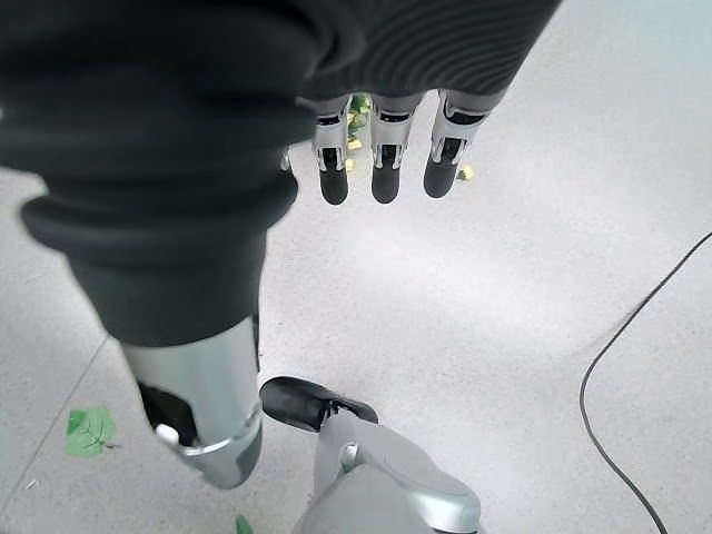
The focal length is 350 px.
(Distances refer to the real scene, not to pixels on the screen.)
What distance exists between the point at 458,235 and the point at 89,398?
2.154 ft

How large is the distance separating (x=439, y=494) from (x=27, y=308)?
2.168ft

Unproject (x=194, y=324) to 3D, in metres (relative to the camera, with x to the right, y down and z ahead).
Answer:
(-0.028, 0.008, 0.067)

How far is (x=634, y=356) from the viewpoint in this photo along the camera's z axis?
593 millimetres

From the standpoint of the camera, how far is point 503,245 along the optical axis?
2.050ft

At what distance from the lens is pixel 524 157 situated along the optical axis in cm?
66.5

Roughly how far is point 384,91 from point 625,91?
2.965 ft

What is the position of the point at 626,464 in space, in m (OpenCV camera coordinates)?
(0.459, 0.287, 0.556)

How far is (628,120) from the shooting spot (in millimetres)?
693

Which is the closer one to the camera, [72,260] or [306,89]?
[72,260]

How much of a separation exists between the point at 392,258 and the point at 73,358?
0.536 metres

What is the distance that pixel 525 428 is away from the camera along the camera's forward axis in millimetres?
560

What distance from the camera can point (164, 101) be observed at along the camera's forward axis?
0.046 meters

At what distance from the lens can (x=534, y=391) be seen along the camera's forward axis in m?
0.573

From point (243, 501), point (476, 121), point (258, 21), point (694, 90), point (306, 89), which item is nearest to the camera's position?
point (258, 21)

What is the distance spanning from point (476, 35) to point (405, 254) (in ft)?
1.797

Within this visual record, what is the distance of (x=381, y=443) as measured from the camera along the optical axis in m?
0.332

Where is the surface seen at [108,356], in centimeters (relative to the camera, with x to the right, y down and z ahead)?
(-36.2, 11.3, 55.3)

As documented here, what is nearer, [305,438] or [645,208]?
[305,438]

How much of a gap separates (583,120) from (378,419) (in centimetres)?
69.0

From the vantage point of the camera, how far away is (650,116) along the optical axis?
0.698 m

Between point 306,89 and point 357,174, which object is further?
point 357,174

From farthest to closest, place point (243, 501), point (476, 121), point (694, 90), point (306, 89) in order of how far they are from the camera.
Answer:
point (694, 90) → point (243, 501) → point (476, 121) → point (306, 89)
